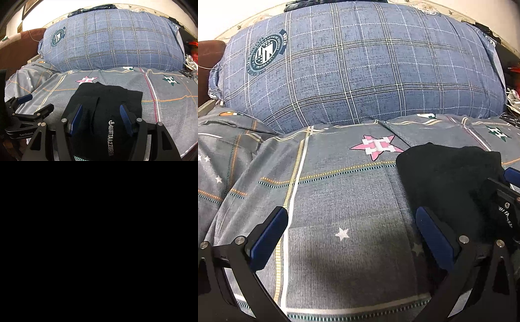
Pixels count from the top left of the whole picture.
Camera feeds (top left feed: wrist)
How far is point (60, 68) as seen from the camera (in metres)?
0.500

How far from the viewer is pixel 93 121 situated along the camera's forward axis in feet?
0.405

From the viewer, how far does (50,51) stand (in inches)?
18.02

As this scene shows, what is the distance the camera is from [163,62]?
363 mm

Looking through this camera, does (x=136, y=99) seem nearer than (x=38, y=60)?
Yes

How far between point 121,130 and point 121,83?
0.191 metres

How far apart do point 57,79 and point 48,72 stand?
0.129 m

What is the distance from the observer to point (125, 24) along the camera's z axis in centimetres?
34.1

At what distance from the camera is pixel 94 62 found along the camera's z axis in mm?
450

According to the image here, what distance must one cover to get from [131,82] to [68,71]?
39.0 cm

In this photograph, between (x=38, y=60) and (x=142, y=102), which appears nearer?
(x=142, y=102)

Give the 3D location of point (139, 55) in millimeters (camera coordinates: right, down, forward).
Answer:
(230, -178, 385)

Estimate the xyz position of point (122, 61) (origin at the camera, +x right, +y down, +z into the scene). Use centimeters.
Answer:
(13.0, -14.4, 42.2)

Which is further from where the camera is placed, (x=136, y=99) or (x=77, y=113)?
(x=136, y=99)

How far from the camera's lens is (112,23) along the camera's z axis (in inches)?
13.81

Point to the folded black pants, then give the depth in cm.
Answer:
(106, 111), 13.3 cm

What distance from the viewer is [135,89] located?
0.235 m

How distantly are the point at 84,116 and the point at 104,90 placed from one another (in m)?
0.072
